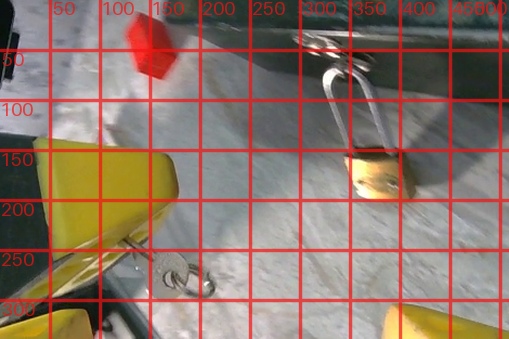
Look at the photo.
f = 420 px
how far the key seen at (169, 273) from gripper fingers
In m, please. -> 0.043 m in a straight line.
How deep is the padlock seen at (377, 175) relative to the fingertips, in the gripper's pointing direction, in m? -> About 0.112 m, forward only.
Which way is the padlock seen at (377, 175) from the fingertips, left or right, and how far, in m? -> 0.068 m to the right or so.
